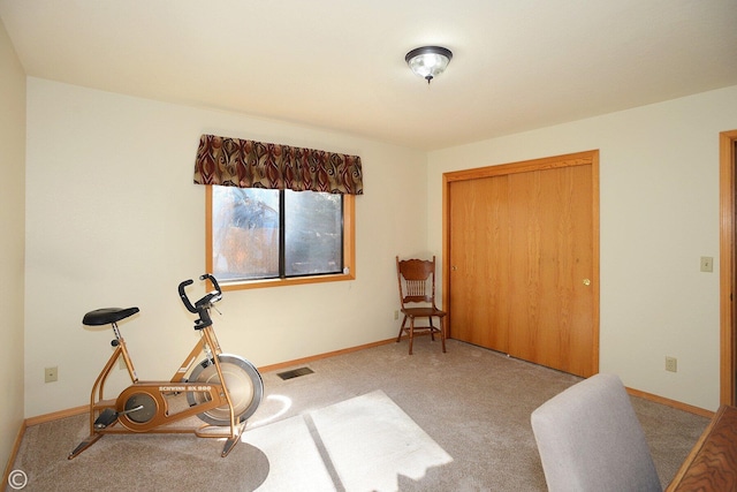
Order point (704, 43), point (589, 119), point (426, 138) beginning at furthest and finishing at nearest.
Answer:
point (426, 138) > point (589, 119) > point (704, 43)

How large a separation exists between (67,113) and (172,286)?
146 cm

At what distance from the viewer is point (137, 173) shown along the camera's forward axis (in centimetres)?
307

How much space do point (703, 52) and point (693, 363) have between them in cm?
218

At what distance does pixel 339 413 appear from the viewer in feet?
9.58

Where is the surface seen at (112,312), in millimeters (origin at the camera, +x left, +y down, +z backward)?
(1590, 414, -2398)

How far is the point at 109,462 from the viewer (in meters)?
2.27

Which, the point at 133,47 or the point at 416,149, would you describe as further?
the point at 416,149

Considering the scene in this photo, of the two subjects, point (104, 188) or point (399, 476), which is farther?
point (104, 188)

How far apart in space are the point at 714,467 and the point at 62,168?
3744 mm

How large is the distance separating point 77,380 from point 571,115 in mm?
4542

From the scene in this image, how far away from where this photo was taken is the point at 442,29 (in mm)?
2006

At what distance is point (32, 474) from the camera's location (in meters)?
2.14

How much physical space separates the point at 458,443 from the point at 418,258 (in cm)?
273

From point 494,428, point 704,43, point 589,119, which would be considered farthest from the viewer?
point 589,119

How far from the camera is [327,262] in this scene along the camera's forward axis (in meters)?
4.30

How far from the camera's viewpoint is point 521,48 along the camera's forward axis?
2.21 m

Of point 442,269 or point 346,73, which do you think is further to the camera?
point 442,269

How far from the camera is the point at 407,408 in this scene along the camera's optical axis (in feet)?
9.78

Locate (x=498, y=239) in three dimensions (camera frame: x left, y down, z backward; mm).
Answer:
(-1458, -78, -4352)

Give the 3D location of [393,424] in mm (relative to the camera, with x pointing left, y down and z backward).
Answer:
(-175, 1263, -2734)

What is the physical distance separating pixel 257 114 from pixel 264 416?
8.39 ft

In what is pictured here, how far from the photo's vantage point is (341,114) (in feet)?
11.4
